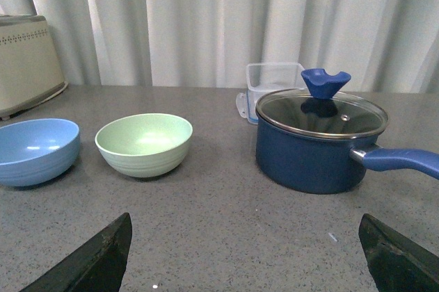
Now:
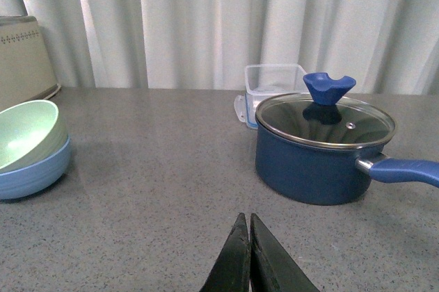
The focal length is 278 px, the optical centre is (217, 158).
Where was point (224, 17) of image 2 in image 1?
[226, 17]
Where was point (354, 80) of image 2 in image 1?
[349, 76]
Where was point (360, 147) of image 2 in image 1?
[354, 137]
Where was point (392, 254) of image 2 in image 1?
hidden
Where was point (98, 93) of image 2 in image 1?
[104, 90]
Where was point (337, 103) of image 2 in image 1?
[334, 98]
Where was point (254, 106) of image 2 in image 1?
[255, 101]
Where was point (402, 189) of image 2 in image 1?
[396, 180]
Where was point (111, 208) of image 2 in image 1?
[119, 195]
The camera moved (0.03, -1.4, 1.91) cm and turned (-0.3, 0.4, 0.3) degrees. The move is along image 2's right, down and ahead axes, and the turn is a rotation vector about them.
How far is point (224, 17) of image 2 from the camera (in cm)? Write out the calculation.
In image 1: (226, 17)
Lens distortion: small
Without the rotation = (226, 17) rotated by (0.3, -0.4, -0.3) degrees = (223, 15)
Disparity in y = 15 - 17 = -2 px, too small to triangulate
Depth ≈ 65.8 cm
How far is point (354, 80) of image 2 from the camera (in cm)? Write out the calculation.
In image 1: (349, 76)
Lens distortion: small
Without the rotation = (349, 76) rotated by (0.3, -0.4, -0.3) degrees = (346, 74)
Disparity in x = 346 - 354 = -8 px, too small to triangulate
Depth ≈ 33.1 cm
